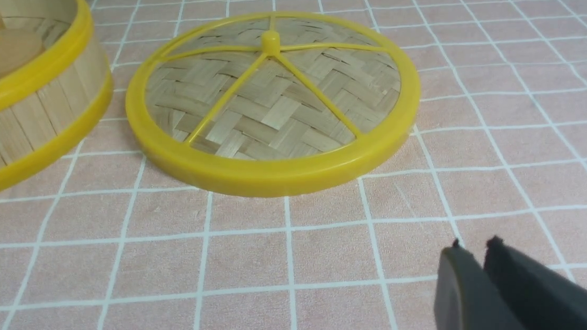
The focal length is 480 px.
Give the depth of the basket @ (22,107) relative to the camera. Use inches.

~11.9 inches

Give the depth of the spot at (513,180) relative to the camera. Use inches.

~12.4 inches

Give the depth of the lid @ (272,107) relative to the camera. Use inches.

~13.0 inches

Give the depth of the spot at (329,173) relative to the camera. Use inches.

~11.9 inches

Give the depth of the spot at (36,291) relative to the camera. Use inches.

~10.3 inches

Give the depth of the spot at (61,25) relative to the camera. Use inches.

~16.7 inches

